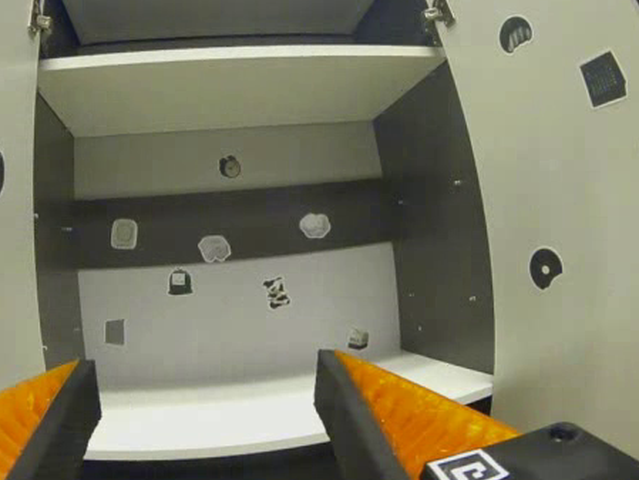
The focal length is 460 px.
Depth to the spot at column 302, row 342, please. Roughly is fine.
approximately 56 cm
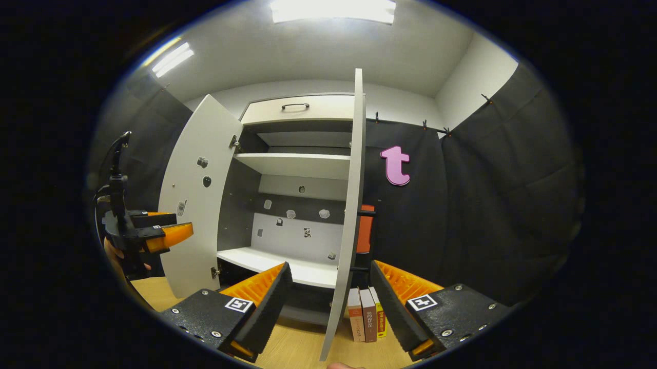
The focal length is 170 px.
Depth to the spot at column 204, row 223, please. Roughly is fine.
approximately 19 cm
